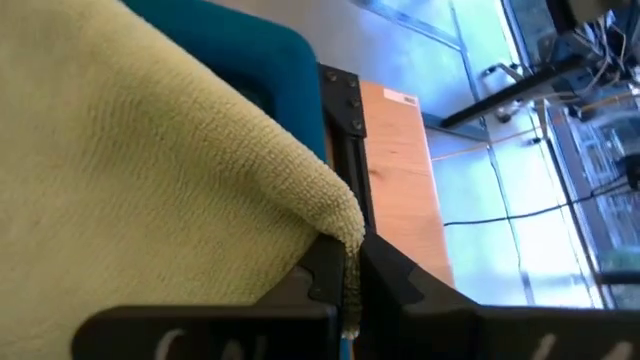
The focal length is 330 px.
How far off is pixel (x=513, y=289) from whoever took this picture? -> roughly 67.7 inches
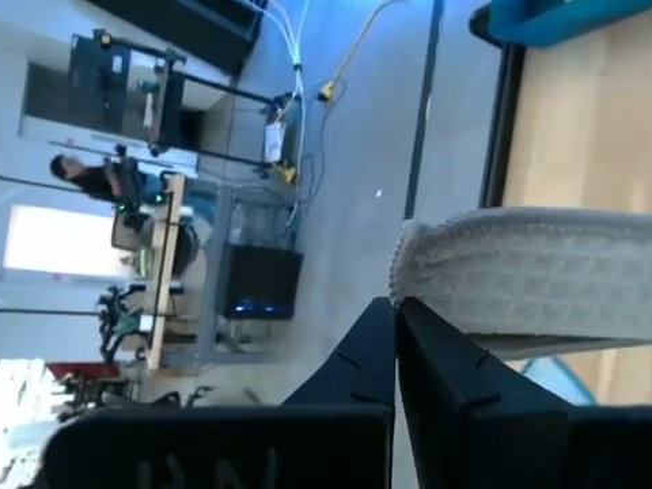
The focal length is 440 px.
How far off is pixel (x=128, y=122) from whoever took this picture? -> roughly 118.2 inches
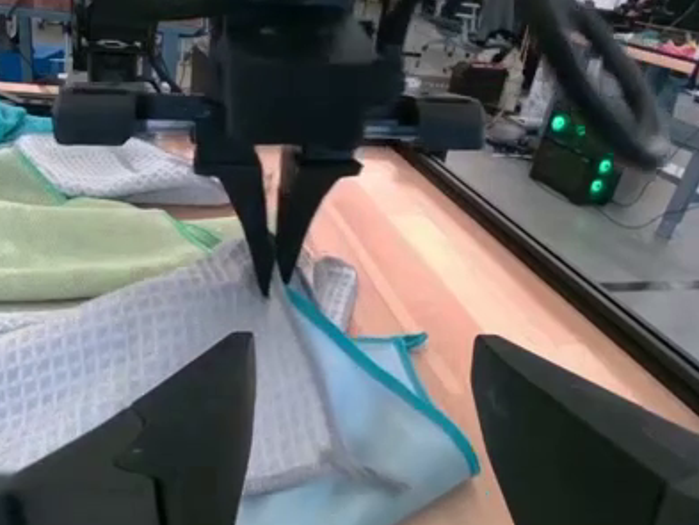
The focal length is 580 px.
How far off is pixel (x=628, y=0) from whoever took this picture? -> roughly 148.6 inches
